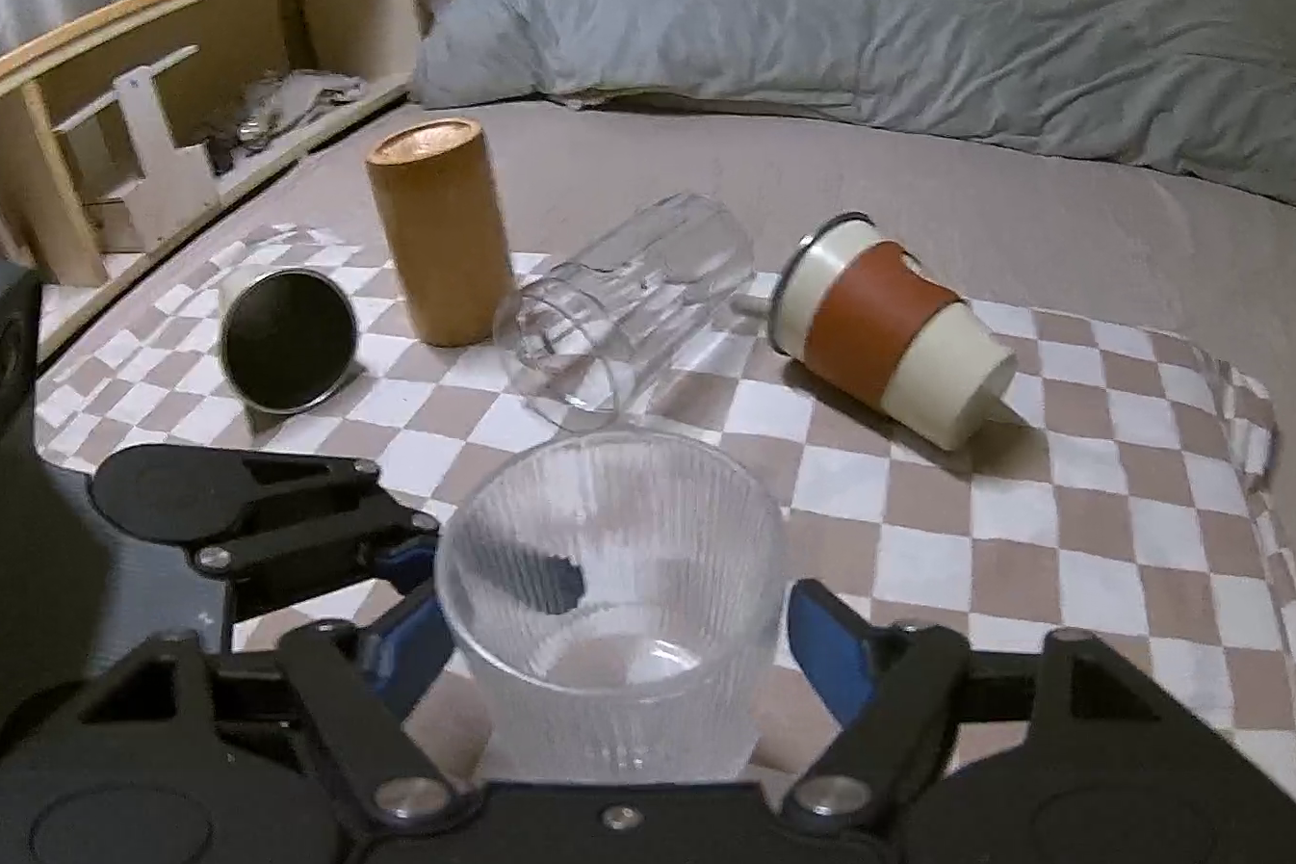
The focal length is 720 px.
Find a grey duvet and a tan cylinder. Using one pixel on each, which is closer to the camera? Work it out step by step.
Grey duvet: at (903, 6), depth ~ 76.4 cm
Tan cylinder: at (441, 227), depth ~ 36.4 cm
Comparison: 36.4 < 76.4
Answer: tan cylinder
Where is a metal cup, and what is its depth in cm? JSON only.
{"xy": [287, 343], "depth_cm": 37.8}
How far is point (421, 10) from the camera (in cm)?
102.6
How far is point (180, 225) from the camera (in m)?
0.685
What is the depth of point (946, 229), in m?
0.616
